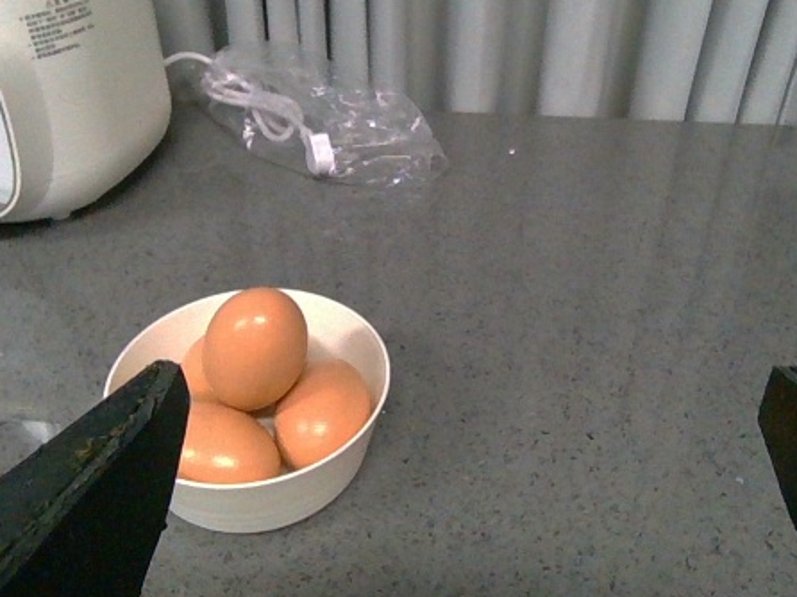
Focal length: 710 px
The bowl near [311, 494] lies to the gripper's left.
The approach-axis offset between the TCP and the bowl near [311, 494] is 0.110 m.
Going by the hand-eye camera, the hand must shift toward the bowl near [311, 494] down.
